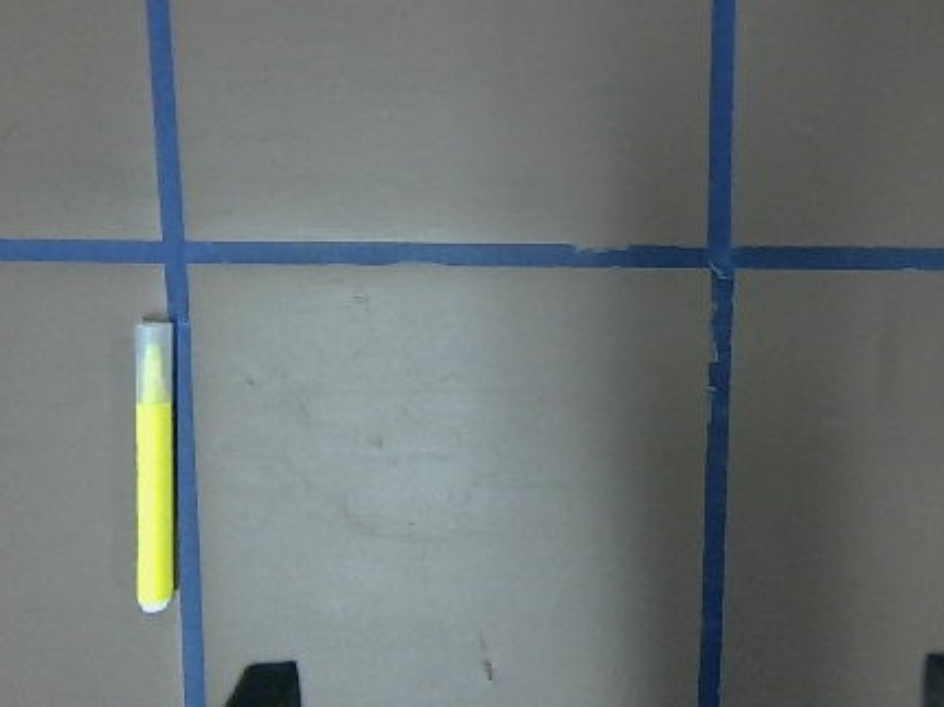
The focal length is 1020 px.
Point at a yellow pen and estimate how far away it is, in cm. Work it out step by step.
Position in the image: (152, 334)
Edge pixels: (155, 321), (155, 611)
Size in the image = 611 − 321 = 290 px
Physical size ≈ 13.3 cm
Distance = focal length × physical size ÷ size in the image = 1020 × 13.3 ÷ 290 = 46.8 cm
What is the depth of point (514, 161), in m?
0.443
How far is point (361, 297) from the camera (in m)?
0.453
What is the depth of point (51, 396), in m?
0.463
